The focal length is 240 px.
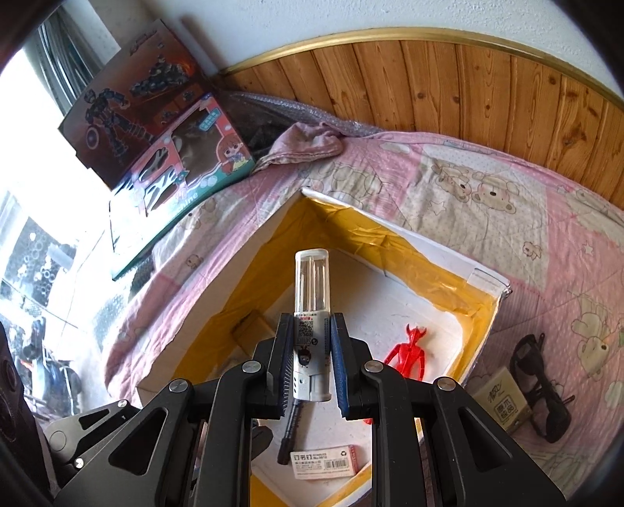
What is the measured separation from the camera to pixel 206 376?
0.898 feet

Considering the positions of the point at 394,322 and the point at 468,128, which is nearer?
the point at 394,322

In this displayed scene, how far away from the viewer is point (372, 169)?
1.312ft

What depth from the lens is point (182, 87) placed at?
45.7 centimetres

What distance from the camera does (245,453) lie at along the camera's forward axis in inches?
1.81

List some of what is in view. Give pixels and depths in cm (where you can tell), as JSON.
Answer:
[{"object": "clear-capped tube", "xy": [311, 312]}, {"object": "cardboard box", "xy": [410, 242], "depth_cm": 18.7}]

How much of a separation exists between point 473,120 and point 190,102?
2.183 feet

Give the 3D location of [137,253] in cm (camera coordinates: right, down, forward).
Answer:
(-40.9, -1.2, 46.6)

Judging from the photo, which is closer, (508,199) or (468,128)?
(508,199)

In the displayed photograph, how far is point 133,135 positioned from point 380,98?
64.9cm

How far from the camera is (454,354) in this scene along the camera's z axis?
0.693 ft

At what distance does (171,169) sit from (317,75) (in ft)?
1.32

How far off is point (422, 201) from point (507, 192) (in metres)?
0.16

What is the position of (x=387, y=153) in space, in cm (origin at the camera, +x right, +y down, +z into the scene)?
(14.8, -19.7, 40.6)

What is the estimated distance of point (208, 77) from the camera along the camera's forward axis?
0.48 meters

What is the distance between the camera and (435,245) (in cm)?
16.6

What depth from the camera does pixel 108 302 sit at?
470 millimetres

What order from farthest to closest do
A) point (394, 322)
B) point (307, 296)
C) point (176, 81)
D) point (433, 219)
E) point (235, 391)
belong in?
point (176, 81) > point (433, 219) > point (394, 322) > point (307, 296) > point (235, 391)
